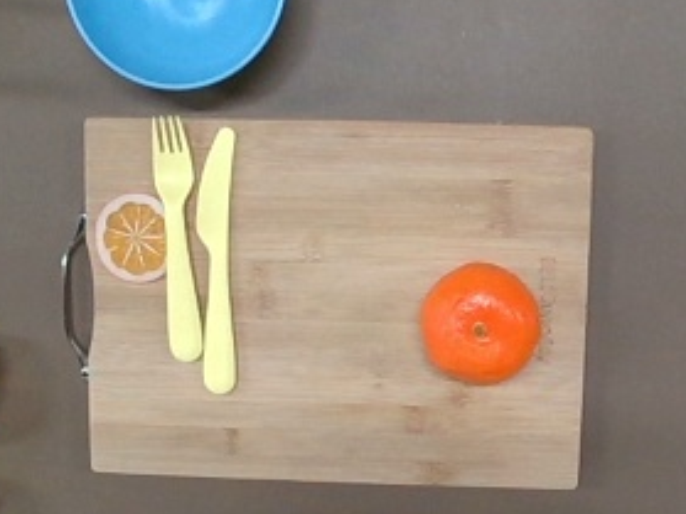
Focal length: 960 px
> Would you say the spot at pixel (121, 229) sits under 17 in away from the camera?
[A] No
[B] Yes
[A] No
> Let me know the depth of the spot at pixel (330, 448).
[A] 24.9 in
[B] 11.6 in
[A] 24.9 in
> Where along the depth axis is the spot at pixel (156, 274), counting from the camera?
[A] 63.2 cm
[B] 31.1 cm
[A] 63.2 cm
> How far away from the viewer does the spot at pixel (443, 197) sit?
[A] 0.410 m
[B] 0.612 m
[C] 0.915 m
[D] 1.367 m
[B] 0.612 m
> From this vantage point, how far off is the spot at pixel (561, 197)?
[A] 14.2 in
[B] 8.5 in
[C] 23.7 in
[C] 23.7 in
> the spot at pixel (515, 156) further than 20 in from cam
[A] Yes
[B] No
[A] Yes
